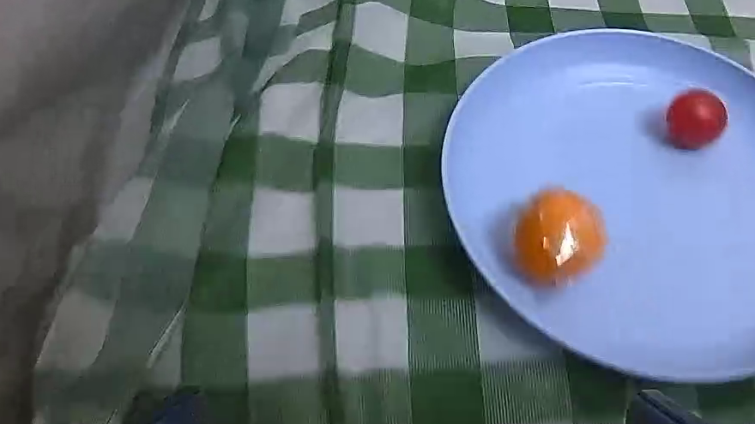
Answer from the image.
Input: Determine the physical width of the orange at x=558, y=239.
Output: About 38 mm, judging by the image.
